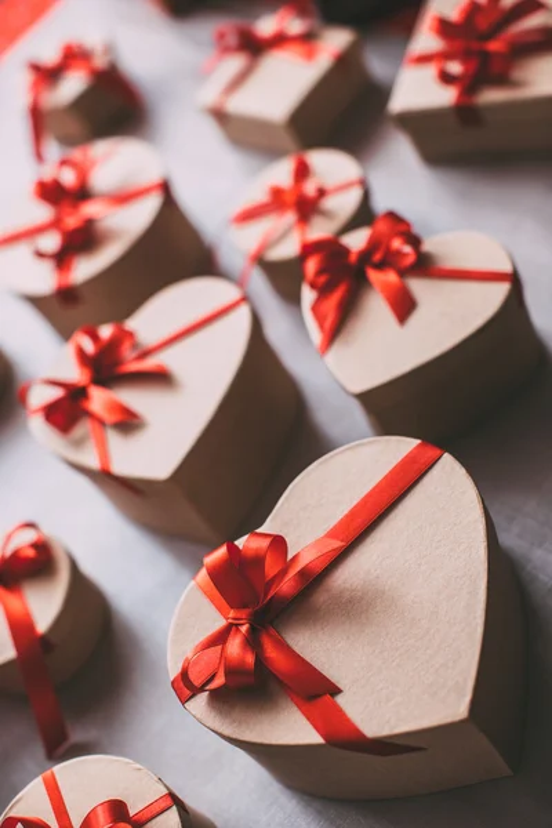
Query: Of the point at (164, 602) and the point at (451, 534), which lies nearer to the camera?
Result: point at (451, 534)
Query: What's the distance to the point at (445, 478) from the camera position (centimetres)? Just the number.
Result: 64.7
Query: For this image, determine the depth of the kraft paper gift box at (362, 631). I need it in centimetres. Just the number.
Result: 62.3
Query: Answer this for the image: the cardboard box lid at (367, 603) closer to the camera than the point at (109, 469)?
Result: Yes
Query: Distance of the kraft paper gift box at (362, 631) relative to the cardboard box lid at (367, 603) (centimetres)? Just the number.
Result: 1.3
